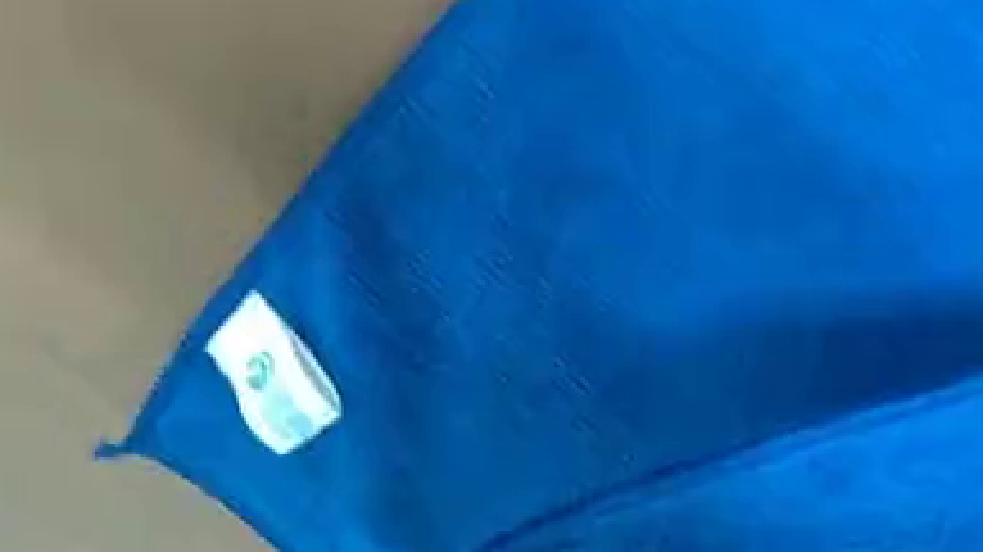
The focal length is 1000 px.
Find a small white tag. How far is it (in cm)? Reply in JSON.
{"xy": [275, 373], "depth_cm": 23.8}
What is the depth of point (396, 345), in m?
0.230
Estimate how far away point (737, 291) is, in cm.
21.0
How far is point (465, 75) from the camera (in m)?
0.202
